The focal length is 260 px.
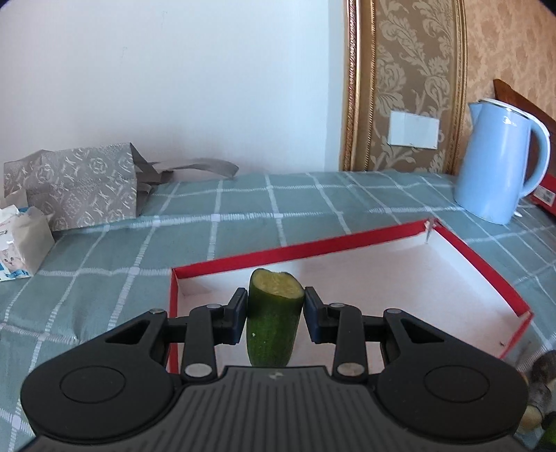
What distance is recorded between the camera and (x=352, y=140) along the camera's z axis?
0.574m

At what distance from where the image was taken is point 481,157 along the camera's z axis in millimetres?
364

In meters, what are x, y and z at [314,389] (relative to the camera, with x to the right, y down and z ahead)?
(0.009, 0.037, 0.053)

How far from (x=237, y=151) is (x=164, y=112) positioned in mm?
217

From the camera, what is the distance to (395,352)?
0.071 m

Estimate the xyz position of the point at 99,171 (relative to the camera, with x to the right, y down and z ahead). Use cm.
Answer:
(-27.0, -9.2, 32.5)

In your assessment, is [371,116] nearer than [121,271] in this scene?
No

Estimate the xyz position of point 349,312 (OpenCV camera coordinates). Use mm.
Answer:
(29, 32, 96)

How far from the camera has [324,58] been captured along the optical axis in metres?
0.547

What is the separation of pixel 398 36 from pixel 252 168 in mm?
531

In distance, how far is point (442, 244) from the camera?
0.934ft

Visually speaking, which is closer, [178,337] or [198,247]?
[178,337]

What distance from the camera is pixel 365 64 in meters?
0.482

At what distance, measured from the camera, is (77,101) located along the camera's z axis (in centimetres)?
48.1

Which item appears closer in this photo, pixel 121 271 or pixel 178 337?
pixel 178 337

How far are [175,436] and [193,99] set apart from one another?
2.170 feet

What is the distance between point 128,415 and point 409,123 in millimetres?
732

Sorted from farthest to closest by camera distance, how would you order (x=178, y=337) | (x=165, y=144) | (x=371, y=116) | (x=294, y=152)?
(x=294, y=152)
(x=165, y=144)
(x=371, y=116)
(x=178, y=337)

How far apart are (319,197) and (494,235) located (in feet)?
1.097

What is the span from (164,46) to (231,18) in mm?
177

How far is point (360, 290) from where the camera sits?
24.4cm

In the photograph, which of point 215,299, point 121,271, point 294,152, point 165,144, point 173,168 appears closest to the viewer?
point 215,299

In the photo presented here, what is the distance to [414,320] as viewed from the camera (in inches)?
3.25
